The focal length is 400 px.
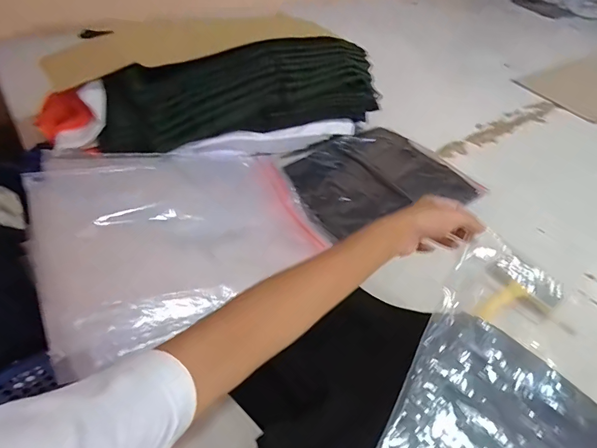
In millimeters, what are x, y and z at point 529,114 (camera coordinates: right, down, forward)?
(663, -313, 1154)

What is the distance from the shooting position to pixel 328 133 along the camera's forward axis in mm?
871

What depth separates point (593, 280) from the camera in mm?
711

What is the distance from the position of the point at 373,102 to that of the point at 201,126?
426 millimetres

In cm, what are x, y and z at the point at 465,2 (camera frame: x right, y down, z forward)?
(89.7, -118.4, 215.4)

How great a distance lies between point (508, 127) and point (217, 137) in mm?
795

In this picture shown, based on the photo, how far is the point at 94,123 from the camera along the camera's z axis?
0.74 metres

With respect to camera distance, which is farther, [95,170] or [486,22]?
[486,22]

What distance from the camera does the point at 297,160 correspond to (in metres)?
0.85

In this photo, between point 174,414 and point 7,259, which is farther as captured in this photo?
point 7,259

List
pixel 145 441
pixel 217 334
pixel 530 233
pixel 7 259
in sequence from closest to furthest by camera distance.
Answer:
pixel 145 441, pixel 217 334, pixel 7 259, pixel 530 233

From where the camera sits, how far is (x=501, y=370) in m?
0.42

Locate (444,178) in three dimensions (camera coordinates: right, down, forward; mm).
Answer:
(303, -95, 836)

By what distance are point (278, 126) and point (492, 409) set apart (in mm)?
600

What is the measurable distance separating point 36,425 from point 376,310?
0.44 m

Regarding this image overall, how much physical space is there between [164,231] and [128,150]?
194 millimetres

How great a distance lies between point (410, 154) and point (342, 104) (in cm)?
18.6

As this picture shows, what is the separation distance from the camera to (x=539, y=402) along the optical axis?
1.389 feet

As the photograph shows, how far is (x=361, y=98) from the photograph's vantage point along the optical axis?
2.978 ft

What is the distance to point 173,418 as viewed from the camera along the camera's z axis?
9.64 inches

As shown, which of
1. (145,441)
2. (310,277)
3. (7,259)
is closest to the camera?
(145,441)

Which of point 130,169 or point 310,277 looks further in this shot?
point 130,169

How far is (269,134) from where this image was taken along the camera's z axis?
31.52 inches
